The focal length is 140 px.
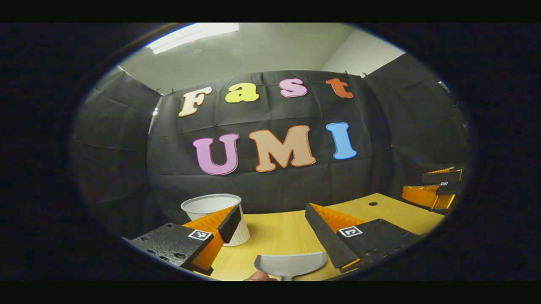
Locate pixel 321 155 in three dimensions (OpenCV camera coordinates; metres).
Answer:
(0.257, 0.002, 0.637)

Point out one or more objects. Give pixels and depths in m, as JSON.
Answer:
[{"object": "square tags", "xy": [200, 234], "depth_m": 0.065}]

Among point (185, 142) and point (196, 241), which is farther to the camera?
point (185, 142)

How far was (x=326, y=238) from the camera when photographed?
7.4cm

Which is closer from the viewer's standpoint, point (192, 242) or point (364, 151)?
point (192, 242)

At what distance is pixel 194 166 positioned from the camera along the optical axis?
647 millimetres

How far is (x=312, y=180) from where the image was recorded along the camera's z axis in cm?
63.7

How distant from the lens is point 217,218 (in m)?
0.10

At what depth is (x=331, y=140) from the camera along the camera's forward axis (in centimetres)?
63.4

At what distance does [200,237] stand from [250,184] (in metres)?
0.58

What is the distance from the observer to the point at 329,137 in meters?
0.64

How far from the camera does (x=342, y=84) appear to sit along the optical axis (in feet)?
2.13

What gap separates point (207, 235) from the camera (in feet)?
0.22

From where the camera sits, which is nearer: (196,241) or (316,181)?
(196,241)

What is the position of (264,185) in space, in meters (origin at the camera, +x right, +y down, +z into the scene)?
(-0.024, 0.165, 0.633)

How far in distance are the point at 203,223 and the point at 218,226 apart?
1.3 cm

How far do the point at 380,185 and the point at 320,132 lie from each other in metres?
0.57

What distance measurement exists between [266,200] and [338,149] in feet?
1.54
